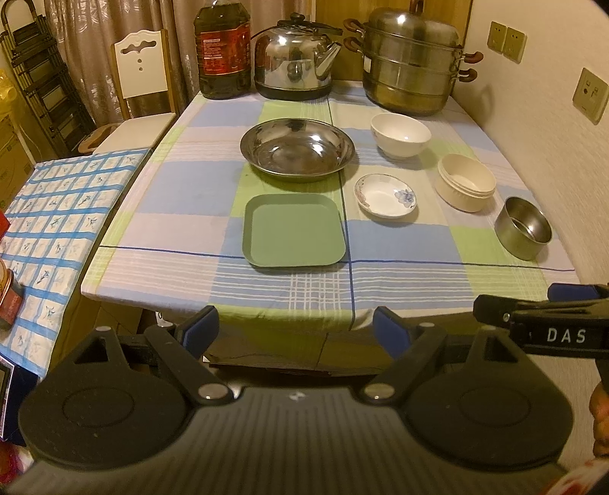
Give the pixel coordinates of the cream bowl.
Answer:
(466, 181)

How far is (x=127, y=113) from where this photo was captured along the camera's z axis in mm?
1468

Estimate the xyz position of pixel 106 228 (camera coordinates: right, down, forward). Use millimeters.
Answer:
(-651, -44, 811)

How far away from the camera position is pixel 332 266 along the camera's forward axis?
37.8 cm

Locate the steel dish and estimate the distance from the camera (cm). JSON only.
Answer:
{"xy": [298, 149], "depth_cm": 54.7}

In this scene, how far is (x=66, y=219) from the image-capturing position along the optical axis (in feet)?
2.65

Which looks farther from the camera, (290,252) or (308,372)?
(308,372)

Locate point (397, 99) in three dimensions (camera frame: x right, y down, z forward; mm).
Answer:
(263, -372, 650)

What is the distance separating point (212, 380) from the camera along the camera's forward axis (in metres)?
0.06

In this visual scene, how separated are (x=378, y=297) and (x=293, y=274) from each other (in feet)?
0.37

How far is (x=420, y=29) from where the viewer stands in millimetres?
495

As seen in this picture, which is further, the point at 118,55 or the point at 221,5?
the point at 118,55

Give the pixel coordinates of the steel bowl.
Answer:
(523, 228)

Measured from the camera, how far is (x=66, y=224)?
2.593 ft

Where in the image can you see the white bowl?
(400, 134)

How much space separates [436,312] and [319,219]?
0.22 metres

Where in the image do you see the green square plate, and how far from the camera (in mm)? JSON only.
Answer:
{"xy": [294, 235], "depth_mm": 406}

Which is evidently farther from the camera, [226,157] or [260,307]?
[226,157]

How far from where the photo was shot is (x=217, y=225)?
42.0 centimetres

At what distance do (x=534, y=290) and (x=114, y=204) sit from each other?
1.18m

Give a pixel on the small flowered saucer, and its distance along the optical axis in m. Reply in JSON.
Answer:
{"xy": [386, 195], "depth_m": 0.464}

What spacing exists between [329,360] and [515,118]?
0.80 m

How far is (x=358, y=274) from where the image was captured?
36.7cm
